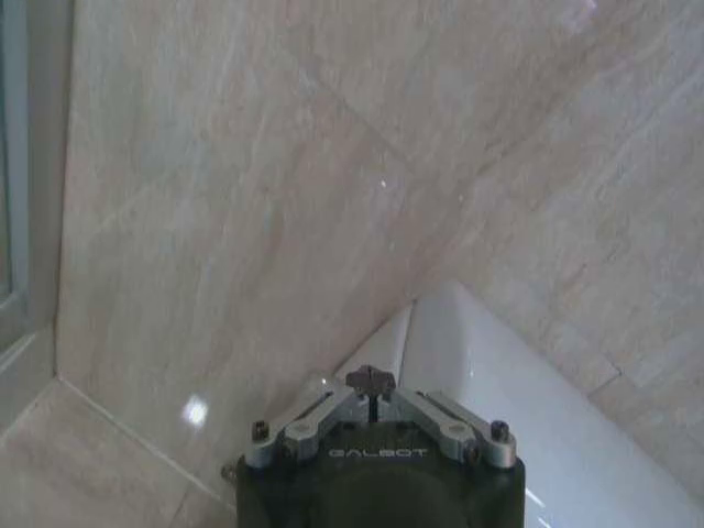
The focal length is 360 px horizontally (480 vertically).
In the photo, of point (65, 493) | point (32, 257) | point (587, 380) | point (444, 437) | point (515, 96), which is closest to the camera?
point (444, 437)

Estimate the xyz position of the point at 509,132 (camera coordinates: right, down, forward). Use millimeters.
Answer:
(122, -79, 278)

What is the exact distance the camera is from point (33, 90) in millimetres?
342

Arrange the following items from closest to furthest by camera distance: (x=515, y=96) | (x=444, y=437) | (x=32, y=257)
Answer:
(x=444, y=437) → (x=515, y=96) → (x=32, y=257)

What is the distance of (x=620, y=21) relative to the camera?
233 millimetres

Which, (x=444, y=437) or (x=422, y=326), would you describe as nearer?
(x=444, y=437)

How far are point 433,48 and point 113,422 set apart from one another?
2.256ft

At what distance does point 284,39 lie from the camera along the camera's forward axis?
0.291m

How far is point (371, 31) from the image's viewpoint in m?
0.276

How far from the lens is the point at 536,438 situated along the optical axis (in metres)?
0.236

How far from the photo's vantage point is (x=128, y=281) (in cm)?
46.6

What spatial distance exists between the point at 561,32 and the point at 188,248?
1.285 feet

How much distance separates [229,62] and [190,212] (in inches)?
5.55

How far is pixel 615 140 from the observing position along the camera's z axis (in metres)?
0.261

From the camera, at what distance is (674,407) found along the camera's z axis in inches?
12.99

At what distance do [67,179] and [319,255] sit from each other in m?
0.306

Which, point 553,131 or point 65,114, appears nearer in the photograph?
point 553,131

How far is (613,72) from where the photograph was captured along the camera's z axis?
0.245 metres

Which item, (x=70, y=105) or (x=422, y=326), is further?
(x=70, y=105)

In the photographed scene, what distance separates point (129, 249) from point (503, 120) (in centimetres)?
43.2

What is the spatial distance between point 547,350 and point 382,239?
17.9 centimetres

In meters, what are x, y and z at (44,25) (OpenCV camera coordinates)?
(-0.279, -0.164, 0.323)

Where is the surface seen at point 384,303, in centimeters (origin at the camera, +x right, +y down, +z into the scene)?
(3.2, 2.8, 37.5)
